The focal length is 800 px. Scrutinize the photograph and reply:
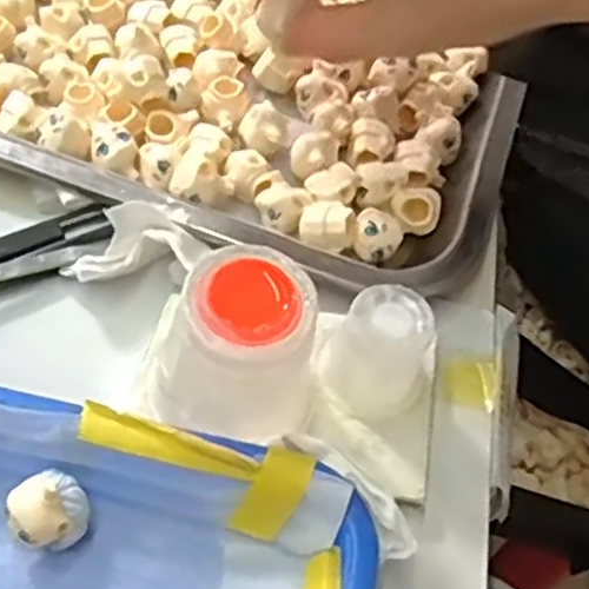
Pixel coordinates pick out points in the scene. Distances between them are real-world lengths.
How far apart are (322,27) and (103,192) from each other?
0.10 m

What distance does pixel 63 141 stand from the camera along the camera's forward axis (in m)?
0.32

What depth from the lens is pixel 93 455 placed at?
0.25 m

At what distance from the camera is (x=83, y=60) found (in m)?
0.35

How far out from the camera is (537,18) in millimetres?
256

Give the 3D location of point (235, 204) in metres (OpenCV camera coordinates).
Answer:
(-0.026, -0.038, 0.339)

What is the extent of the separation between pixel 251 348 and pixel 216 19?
0.20 metres

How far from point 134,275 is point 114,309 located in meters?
0.02

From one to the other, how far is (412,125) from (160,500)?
0.20 metres

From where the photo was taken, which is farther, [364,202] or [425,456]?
[364,202]

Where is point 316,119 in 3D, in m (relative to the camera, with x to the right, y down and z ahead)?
(0.008, -0.075, 0.350)

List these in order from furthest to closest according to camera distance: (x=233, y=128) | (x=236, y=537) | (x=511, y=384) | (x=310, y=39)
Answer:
(x=233, y=128) > (x=511, y=384) > (x=310, y=39) > (x=236, y=537)

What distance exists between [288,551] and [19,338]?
127 millimetres

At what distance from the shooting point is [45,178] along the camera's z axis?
314 mm

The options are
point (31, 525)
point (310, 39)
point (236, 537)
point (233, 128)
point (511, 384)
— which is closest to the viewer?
point (31, 525)

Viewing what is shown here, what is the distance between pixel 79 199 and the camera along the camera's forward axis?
31.5 cm

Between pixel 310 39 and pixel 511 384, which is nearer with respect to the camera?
pixel 310 39

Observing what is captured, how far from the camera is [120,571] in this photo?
0.25 metres

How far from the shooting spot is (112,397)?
0.28m

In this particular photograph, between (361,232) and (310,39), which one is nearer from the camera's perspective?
(310,39)

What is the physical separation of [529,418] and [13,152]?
0.37 meters

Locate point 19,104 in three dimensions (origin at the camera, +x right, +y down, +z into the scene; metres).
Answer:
(-0.115, -0.080, 0.328)

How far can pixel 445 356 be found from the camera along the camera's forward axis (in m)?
0.32
